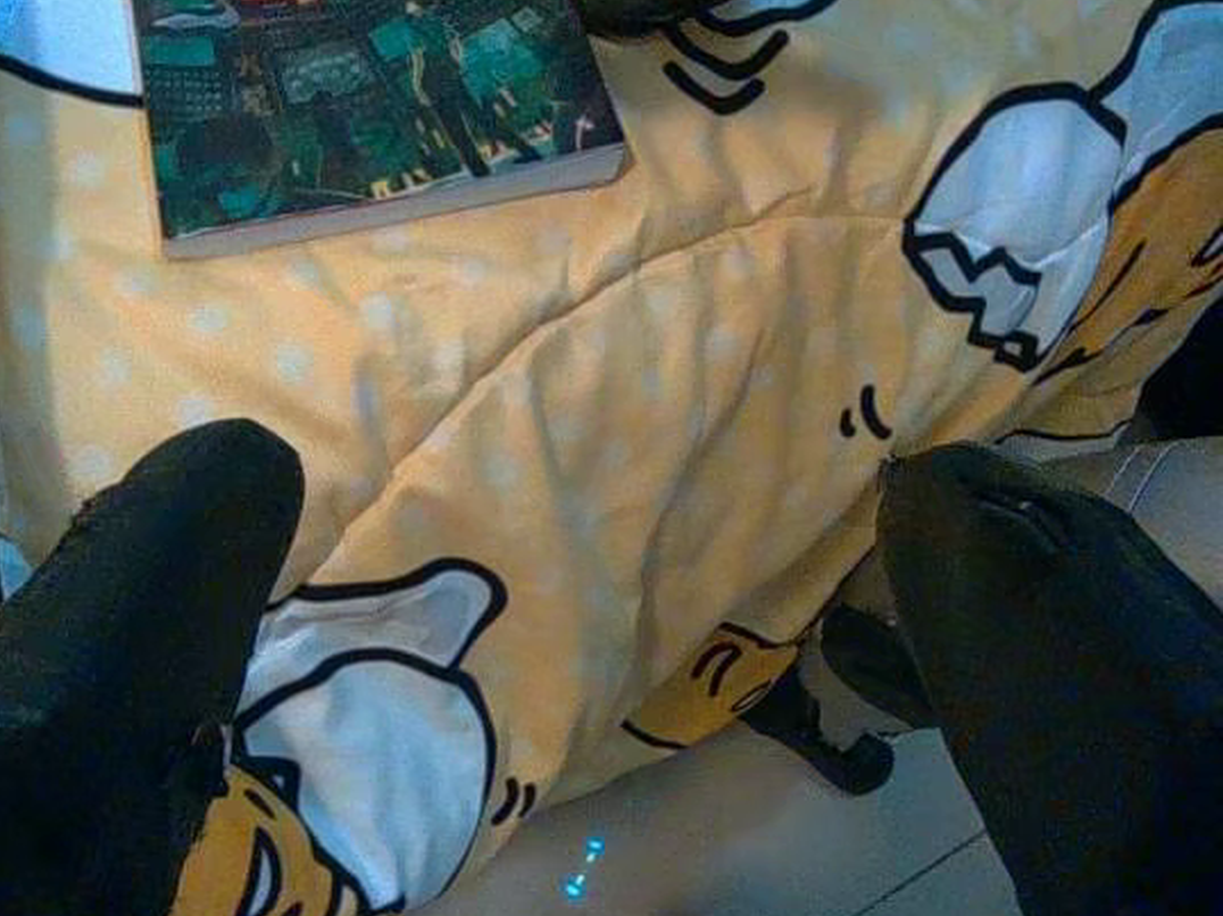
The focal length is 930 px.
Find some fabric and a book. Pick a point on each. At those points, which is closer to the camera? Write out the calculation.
Fabric: at (908, 219), depth ≈ 32.7 cm
Book: at (351, 76), depth ≈ 29.5 cm
Compare the depths: 29.5 < 32.7
Closer: book
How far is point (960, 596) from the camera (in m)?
0.09
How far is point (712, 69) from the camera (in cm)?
31.1
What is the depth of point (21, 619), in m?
0.07
